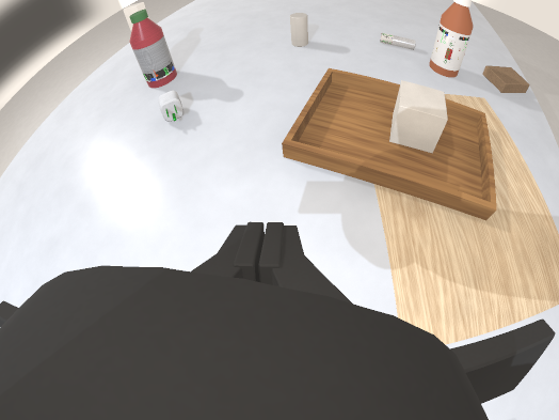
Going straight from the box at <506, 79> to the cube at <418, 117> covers 32 cm.
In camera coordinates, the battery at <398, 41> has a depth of 42 cm.
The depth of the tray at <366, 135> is 31 cm.
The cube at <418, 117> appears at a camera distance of 25 cm.
